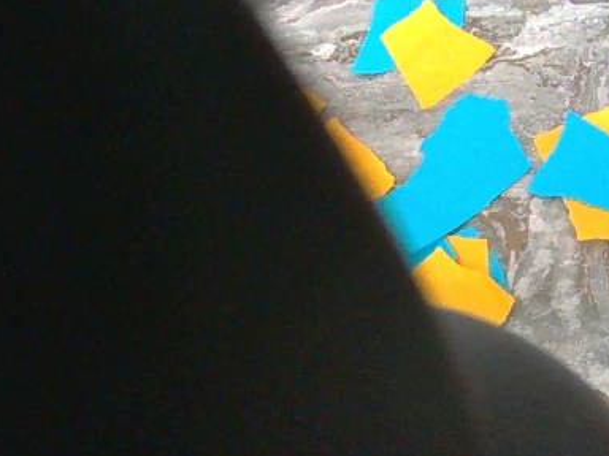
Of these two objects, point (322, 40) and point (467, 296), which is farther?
point (322, 40)

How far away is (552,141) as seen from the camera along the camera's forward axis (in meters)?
0.289

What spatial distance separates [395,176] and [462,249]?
2.34 inches

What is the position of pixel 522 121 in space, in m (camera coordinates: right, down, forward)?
(0.111, -0.055, 0.304)

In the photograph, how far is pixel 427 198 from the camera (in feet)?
1.014

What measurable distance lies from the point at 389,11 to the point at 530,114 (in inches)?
5.13

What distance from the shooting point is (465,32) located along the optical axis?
0.348 meters

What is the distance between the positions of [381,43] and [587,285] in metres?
0.200

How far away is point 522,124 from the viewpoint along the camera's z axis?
0.303 meters

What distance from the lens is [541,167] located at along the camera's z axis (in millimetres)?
284

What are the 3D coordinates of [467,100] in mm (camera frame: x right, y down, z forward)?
(88, -69, 326)

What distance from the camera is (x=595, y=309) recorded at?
0.807 feet

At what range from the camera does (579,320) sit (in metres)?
0.247

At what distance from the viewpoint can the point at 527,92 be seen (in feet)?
1.019

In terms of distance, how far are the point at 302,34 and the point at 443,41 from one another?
0.353 ft

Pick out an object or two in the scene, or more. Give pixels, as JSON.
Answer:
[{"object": "blurred brush", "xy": [102, 217]}]
